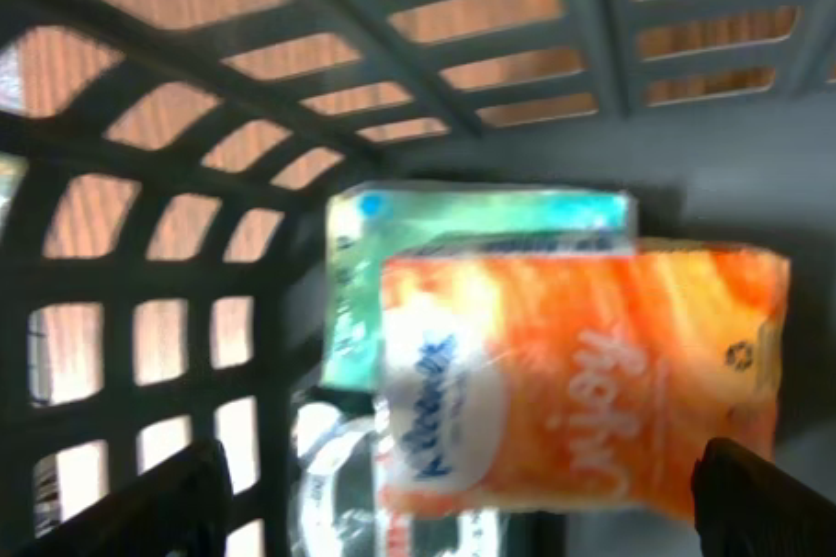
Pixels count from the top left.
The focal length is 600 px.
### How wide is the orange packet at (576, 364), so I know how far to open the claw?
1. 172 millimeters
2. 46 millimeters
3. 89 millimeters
2. 46 millimeters

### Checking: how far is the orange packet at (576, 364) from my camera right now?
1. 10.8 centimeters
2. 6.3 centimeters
1. 10.8 centimeters

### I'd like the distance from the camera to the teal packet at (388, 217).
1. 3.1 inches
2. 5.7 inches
2. 5.7 inches

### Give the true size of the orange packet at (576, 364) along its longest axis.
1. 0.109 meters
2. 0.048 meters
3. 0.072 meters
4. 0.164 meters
3. 0.072 meters

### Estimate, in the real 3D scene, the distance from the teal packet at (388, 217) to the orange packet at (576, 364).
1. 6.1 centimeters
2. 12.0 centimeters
1. 6.1 centimeters

